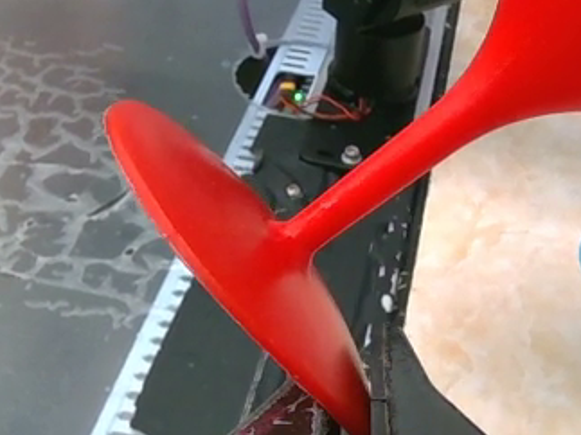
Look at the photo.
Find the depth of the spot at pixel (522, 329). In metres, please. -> 0.386 metres.
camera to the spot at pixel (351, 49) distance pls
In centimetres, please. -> 49.2 centimetres.
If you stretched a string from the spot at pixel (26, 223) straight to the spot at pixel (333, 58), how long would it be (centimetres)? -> 23.7 centimetres.
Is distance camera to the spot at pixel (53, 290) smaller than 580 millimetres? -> Yes.
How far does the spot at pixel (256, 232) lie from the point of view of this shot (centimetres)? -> 12.1 centimetres.
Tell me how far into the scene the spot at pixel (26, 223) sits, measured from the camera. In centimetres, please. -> 43.3 centimetres.
